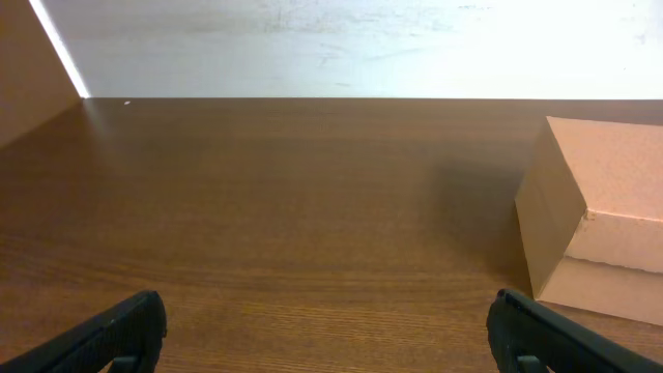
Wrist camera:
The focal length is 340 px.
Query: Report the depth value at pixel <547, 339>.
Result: 0.071 metres
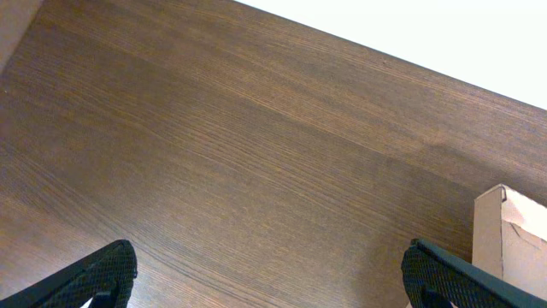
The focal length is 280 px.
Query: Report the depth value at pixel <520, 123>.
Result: 0.400 metres
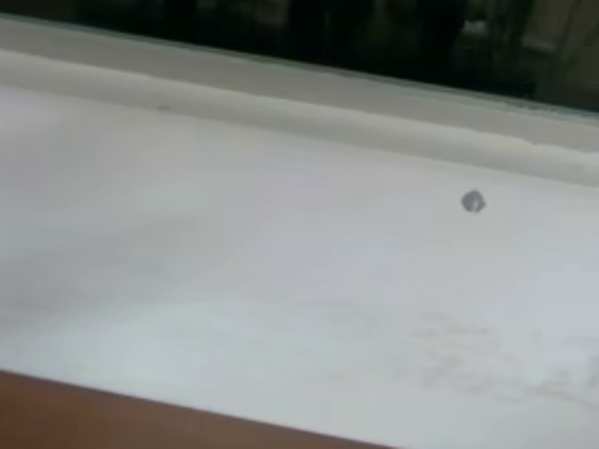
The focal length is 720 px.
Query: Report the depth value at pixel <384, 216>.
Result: 0.552 metres
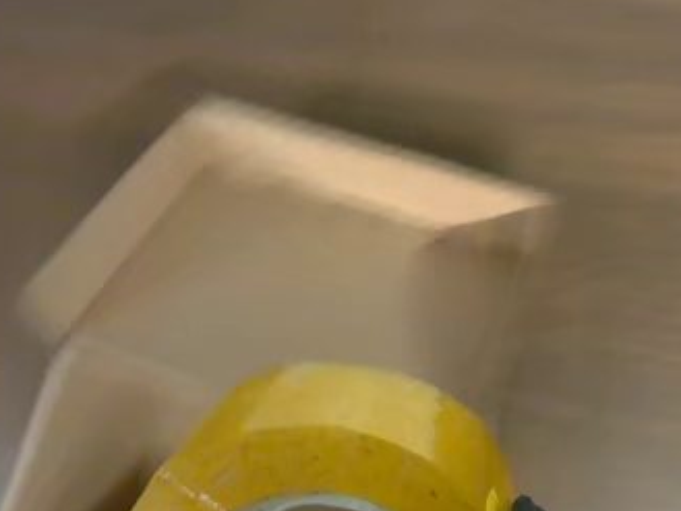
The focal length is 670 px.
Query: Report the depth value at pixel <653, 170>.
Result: 0.364 metres
